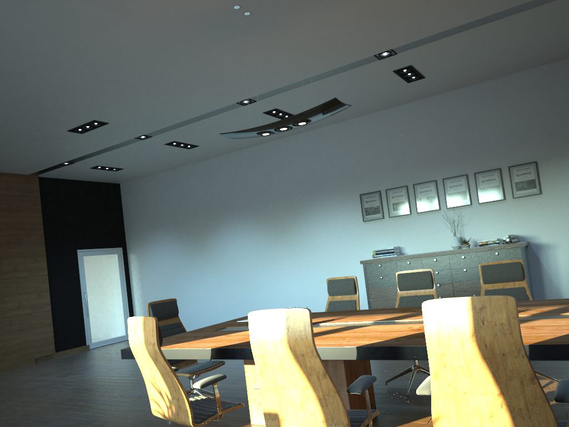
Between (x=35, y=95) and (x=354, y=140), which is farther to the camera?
(x=354, y=140)

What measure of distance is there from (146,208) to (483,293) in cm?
851

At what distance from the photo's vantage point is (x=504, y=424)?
2167mm

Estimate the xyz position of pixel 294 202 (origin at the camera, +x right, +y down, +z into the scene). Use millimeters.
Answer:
(184, -646, 9320)

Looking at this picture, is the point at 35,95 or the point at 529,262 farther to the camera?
the point at 529,262

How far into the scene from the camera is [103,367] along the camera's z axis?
8137 mm

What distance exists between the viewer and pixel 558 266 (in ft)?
23.0

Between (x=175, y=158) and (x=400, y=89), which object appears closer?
(x=400, y=89)

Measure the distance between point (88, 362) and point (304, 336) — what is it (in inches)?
292

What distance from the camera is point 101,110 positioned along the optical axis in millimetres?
6735

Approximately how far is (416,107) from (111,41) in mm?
5028

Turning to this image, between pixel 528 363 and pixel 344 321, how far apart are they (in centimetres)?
226

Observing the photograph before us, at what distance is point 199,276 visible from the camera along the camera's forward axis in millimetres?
10615

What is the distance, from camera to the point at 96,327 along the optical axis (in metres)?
10.9

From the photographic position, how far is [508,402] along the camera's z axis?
2.13 m

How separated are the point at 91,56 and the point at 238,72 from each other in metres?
1.69

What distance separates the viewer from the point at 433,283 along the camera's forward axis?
4.98 meters

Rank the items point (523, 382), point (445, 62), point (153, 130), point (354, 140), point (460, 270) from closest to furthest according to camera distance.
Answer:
point (523, 382) → point (445, 62) → point (460, 270) → point (153, 130) → point (354, 140)

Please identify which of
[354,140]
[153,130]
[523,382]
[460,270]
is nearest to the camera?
[523,382]

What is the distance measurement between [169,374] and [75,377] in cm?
518

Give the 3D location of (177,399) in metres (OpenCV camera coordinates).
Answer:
(-0.70, 1.06, 3.21)

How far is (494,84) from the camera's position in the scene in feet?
24.3

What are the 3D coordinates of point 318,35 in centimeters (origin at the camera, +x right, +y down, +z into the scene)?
(36, -214, 526)
